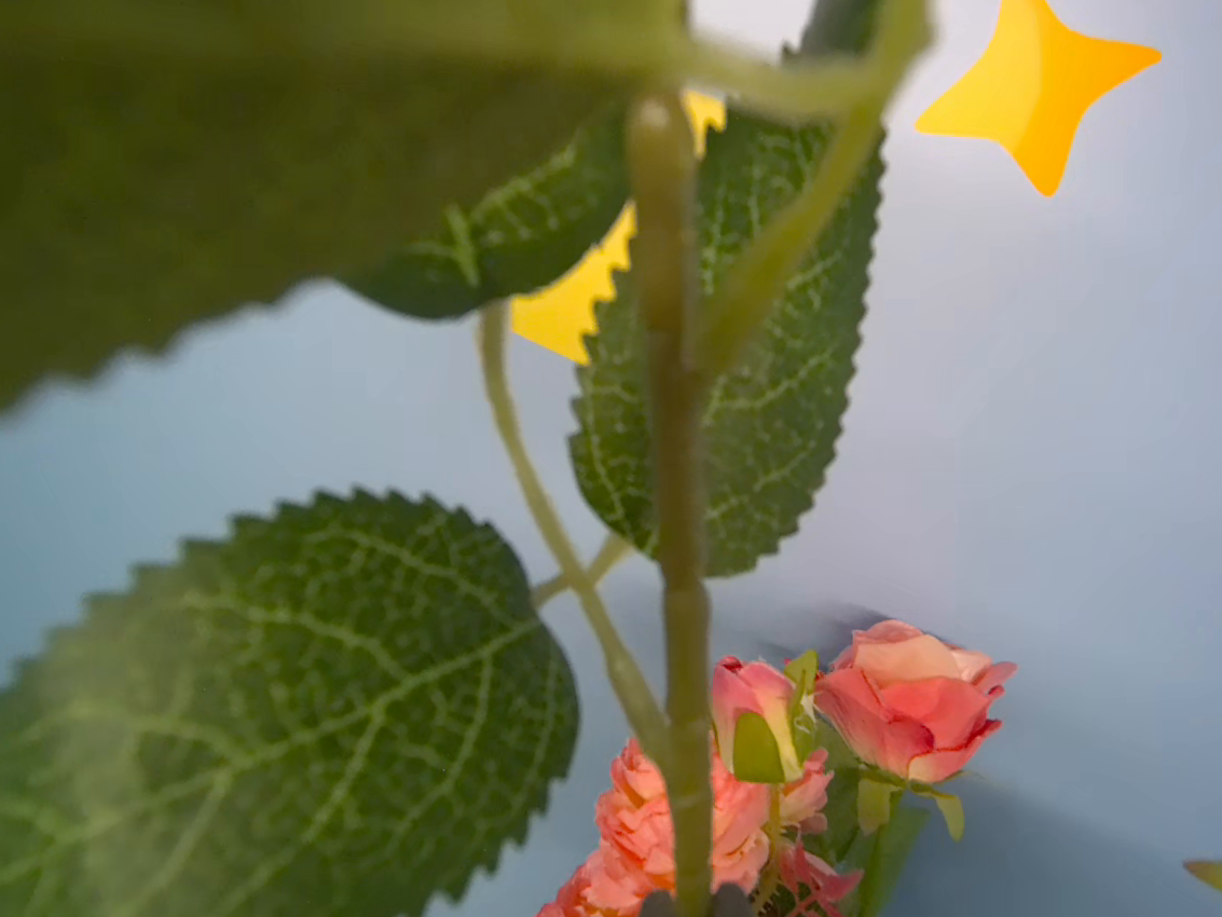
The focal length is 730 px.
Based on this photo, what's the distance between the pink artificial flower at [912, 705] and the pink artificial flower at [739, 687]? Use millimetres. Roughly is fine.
92 millimeters
